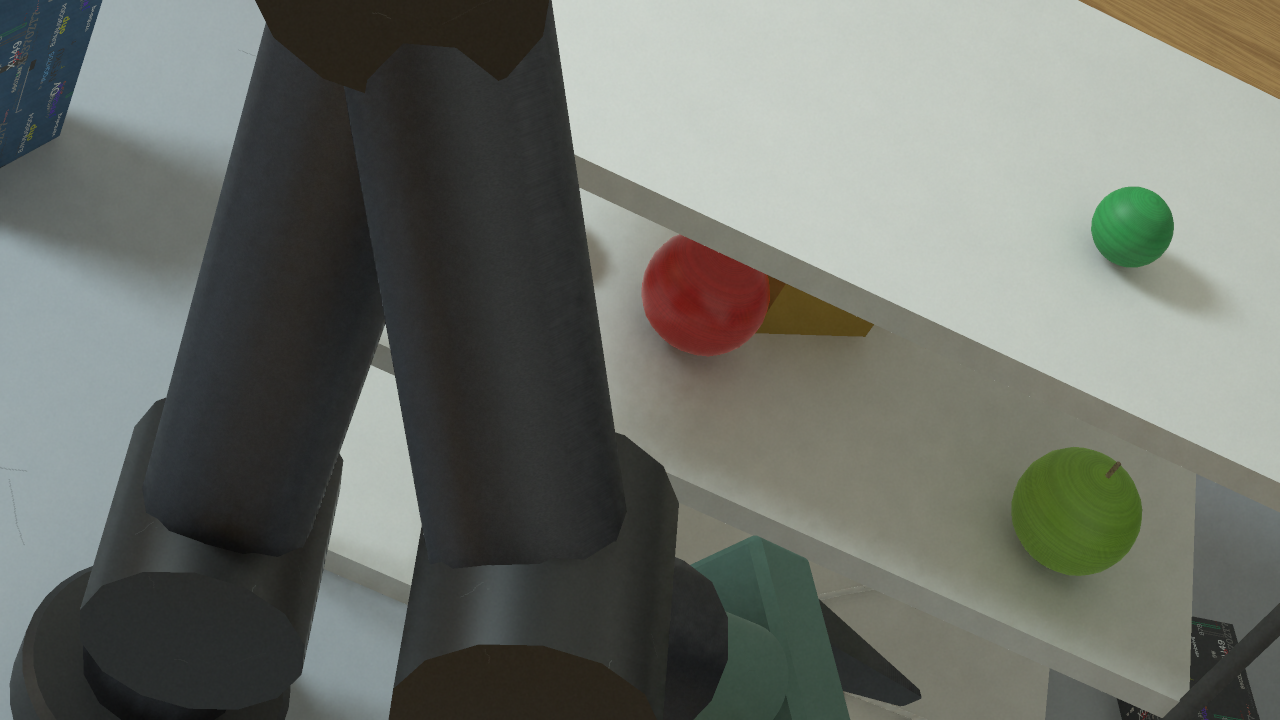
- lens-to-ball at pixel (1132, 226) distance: 102.6 cm
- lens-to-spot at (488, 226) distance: 73.9 cm
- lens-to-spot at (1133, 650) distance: 111.4 cm
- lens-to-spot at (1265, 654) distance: 139.6 cm
